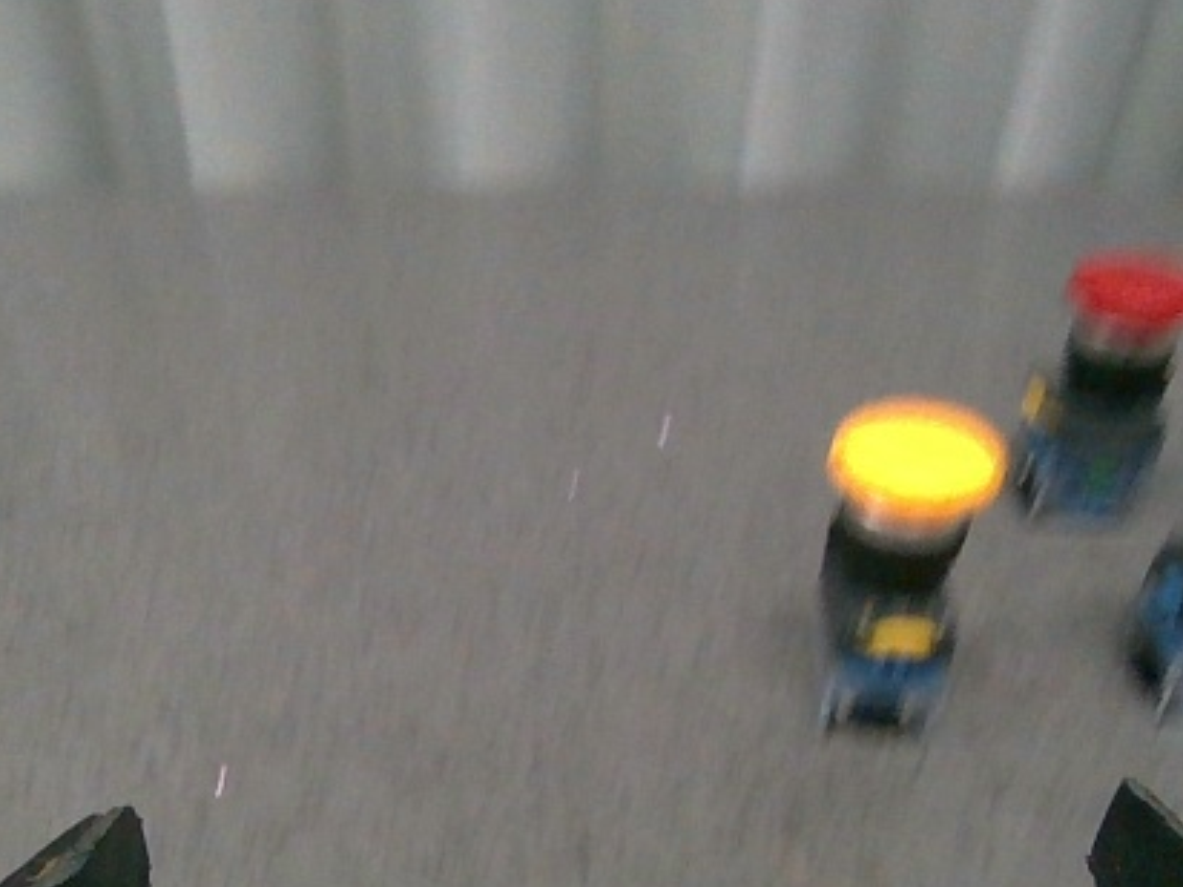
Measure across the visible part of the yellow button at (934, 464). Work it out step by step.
Real size ≈ 3.7 cm
Edge pixels: (832, 450), (1002, 474)
Apparent size = √((1002 - 832)² + (474 - 450)²) = 172 px
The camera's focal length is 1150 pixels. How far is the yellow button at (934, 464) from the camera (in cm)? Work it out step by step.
Distance from the camera = focal length · real size / apparent size = 1150 · 3.7 / 172 = 24.7 cm
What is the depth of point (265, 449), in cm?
41.3
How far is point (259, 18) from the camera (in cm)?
62.0
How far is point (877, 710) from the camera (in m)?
0.288
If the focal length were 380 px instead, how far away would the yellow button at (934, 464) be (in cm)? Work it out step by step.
Distance from the camera = focal length · real size / apparent size = 380 · 3.7 / 172 = 8.2 cm
